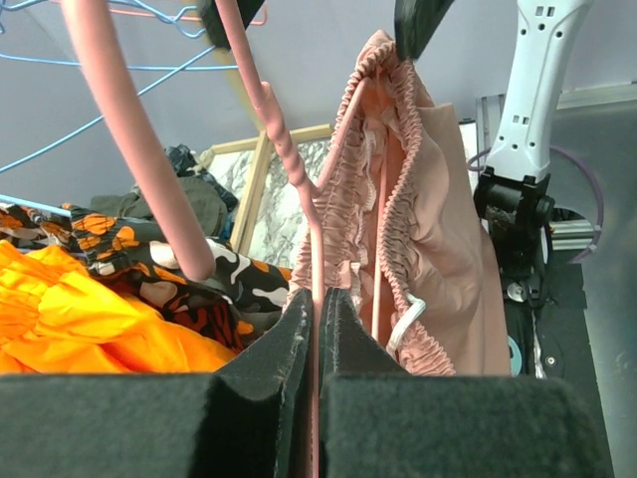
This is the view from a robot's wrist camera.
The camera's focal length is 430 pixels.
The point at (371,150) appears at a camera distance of 24.6 cm.
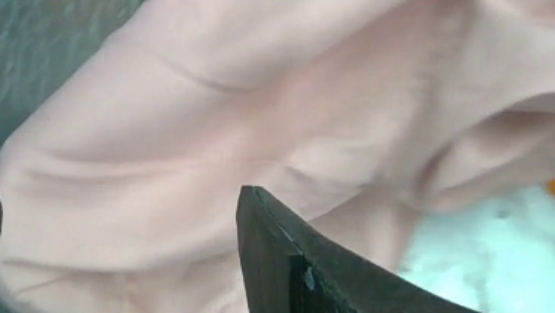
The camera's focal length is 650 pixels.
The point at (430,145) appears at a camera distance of 27.9 cm.
